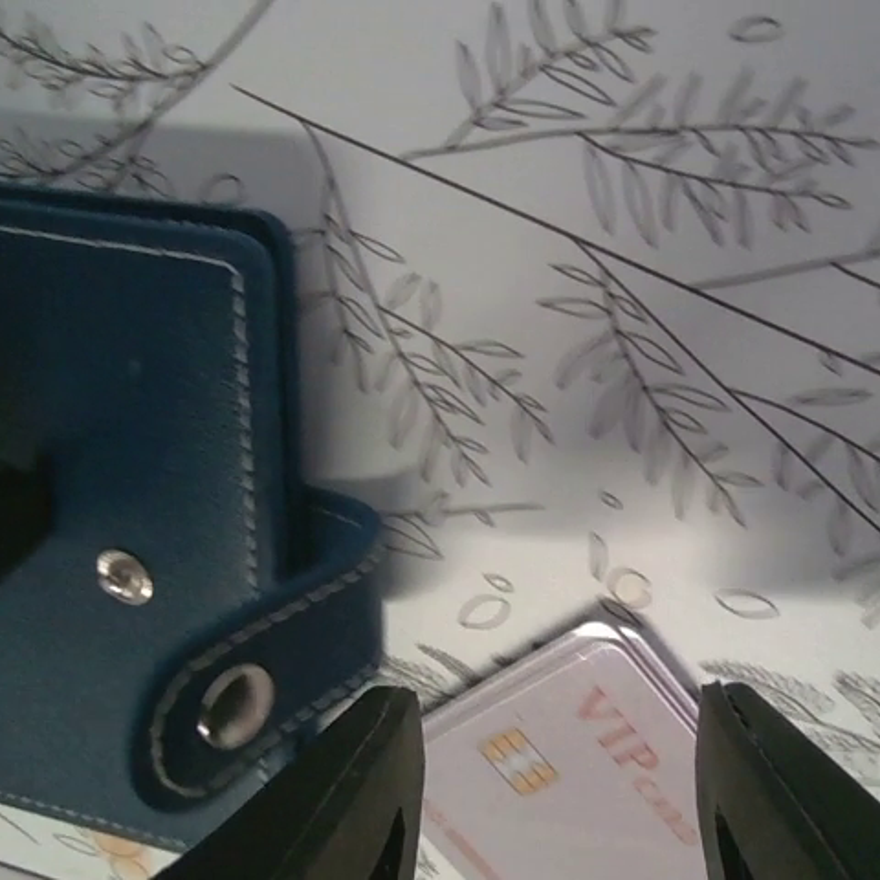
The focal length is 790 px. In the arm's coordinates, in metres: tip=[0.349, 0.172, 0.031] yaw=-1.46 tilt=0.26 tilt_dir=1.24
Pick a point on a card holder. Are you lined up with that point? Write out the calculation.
Card holder: pixel (30, 369)
Where the gripper would land: (605, 631)
Error right in the picture ≈ -0.076 m
Error up in the picture ≈ 0.041 m
Picture right, in the arm's axes = (cos(yaw), sin(yaw)) = (cos(-1.46), sin(-1.46)) = (0.111, -0.994)
Picture up, in the arm's axes = (-sin(yaw), cos(yaw)) = (0.994, 0.111)
Move = error right × picture right + error up × picture up = -0.076 × (0.111, -0.994) + 0.041 × (0.994, 0.111) = (0.032, 0.080) m
New position = tip + move = (0.349, 0.172) + (0.032, 0.080) = (0.381, 0.252) m
Distance to move = √(0.032² + 0.080²) = 0.086 m
Lined up (within 0.02 m)? 0.086 ≥ 0.02, so no
